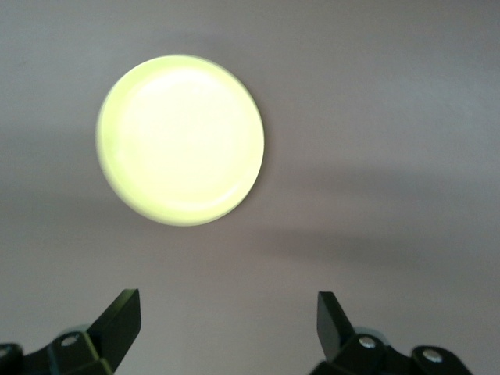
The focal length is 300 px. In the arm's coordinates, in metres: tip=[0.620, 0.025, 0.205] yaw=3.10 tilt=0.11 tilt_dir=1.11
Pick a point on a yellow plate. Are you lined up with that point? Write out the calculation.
Yellow plate: pixel (180, 136)
Spot straight below the gripper: (248, 202)
Error right in the picture ~ -0.077 m
Error up in the picture ~ 0.079 m
Picture right, in the arm's axes = (cos(yaw), sin(yaw)) = (cos(3.10), sin(3.10)) = (-0.999, 0.042)
Picture up, in the arm's axes = (-sin(yaw), cos(yaw)) = (-0.042, -0.999)
Move = error right * picture right + error up * picture up = -0.077 * (-0.999, 0.042) + 0.079 * (-0.042, -0.999) = (0.074, -0.082) m
Goal = tip + move = (0.620, 0.025) + (0.074, -0.082) = (0.694, -0.057) m
Distance to move = sqrt(0.074**2 + (-0.082)**2) = 0.110 m
Lined up (within 0.02 m)? 0.110 >= 0.02, so no
